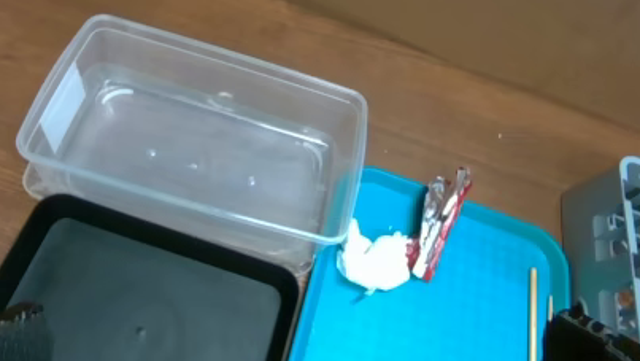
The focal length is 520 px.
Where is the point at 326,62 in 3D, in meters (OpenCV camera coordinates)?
(0.009, -0.165, 0.718)

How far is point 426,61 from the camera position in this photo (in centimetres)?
77.1

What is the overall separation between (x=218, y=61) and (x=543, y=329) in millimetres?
478

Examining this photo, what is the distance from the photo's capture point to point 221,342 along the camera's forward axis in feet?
1.672

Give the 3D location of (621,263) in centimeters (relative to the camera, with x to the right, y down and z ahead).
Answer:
(33.1, 9.0, 58.2)

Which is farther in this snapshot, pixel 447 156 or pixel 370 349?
pixel 447 156

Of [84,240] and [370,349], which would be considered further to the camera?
[370,349]

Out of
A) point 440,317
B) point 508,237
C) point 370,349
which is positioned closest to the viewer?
point 370,349

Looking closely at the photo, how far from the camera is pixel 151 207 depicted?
1.577ft

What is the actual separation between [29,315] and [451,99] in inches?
28.25

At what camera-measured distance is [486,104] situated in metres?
0.762

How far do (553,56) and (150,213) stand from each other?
1.911 ft

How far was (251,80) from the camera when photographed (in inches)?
22.52

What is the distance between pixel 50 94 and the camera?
18.77 inches

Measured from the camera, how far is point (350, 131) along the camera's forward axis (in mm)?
575

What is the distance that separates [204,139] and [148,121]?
0.068 metres

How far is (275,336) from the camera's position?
0.523 meters

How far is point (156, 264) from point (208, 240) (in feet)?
0.195

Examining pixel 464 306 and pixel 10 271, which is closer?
pixel 10 271

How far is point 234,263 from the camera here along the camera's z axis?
53.4cm

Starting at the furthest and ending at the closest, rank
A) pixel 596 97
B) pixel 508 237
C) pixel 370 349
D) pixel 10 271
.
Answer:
pixel 596 97, pixel 508 237, pixel 370 349, pixel 10 271

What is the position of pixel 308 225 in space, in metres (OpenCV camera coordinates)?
(-0.013, 0.050, 0.592)

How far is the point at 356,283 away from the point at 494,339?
0.167m
